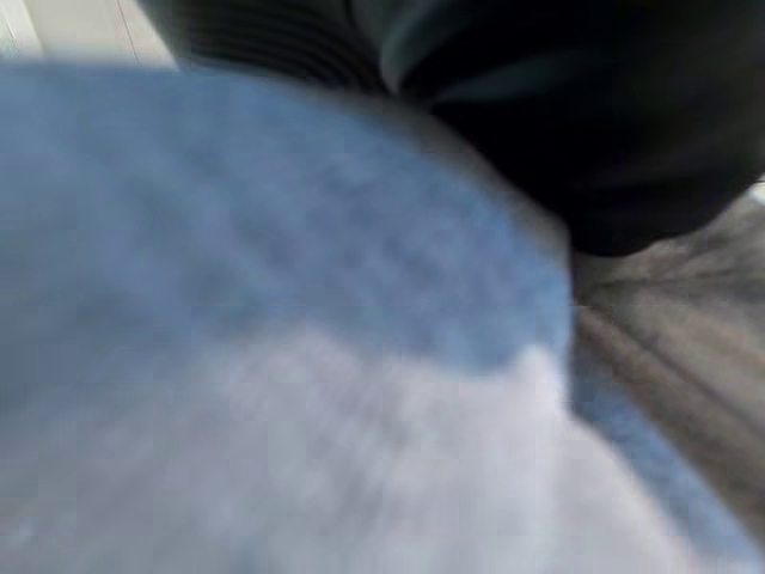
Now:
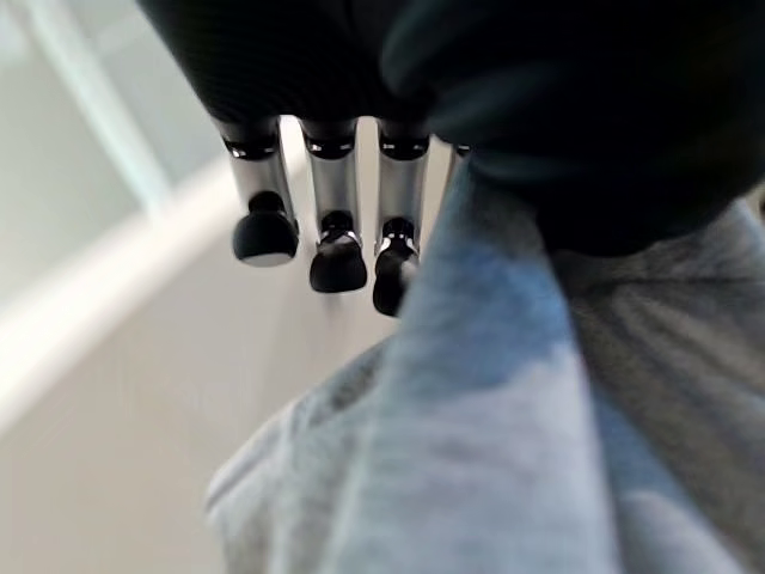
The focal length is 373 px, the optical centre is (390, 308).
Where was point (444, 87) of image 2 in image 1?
on the gripper
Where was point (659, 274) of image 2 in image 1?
moved
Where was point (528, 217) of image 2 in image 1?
moved
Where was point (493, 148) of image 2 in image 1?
on the gripper
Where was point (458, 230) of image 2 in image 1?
moved
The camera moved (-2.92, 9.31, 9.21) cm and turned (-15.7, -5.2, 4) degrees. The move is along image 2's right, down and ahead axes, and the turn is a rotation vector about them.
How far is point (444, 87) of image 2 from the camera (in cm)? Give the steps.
Match in image 1: it moves with the camera, so can't triangulate
Depth by eye ≈ 6.1 cm
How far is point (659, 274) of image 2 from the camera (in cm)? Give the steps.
Match in image 1: it moved, so can't triangulate
Depth by eye ≈ 8.5 cm
